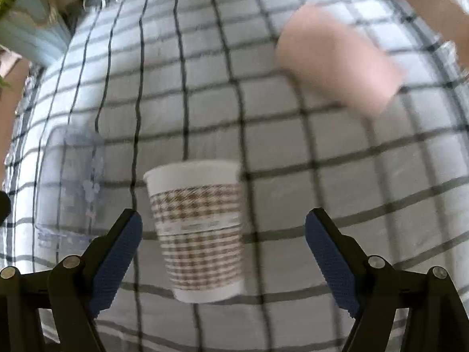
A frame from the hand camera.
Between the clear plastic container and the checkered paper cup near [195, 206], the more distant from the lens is the clear plastic container.
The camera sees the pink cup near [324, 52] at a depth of 17.6 centimeters.
